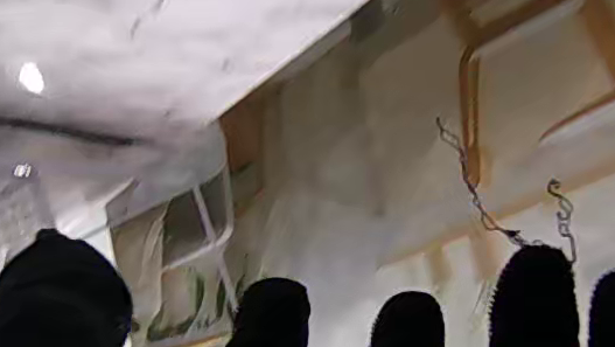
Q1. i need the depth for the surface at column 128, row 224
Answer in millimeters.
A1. Close to 1109 mm.

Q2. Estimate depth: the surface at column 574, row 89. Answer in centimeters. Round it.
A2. That's 58 cm.

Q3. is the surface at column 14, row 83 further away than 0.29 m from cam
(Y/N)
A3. Y

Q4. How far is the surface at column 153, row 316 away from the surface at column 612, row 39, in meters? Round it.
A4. It comes to 0.80 m.

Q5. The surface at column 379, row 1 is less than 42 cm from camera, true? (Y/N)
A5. N

